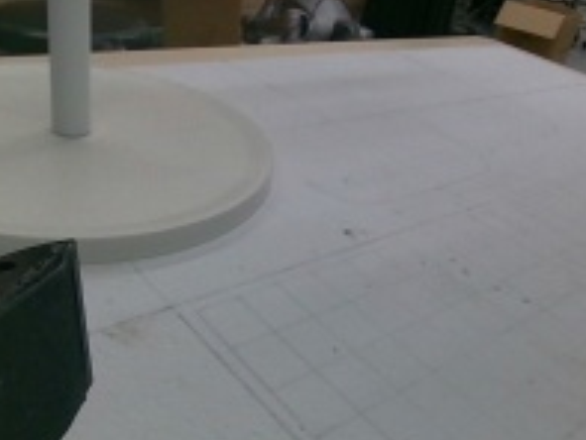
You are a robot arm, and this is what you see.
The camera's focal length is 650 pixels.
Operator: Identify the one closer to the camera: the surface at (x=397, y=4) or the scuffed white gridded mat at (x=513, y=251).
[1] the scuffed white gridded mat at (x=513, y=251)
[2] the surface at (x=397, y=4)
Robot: 1
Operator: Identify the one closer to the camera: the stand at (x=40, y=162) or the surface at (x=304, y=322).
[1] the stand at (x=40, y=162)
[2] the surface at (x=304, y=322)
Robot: 2
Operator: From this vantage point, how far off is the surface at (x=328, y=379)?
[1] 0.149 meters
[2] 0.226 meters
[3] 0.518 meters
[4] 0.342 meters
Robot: 2
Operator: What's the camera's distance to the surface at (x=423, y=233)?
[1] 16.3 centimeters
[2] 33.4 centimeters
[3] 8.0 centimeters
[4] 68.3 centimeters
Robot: 2
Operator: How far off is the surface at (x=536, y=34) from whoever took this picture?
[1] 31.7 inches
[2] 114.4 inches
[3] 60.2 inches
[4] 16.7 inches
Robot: 2
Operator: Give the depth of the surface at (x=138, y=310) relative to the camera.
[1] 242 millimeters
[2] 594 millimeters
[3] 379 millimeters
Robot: 1
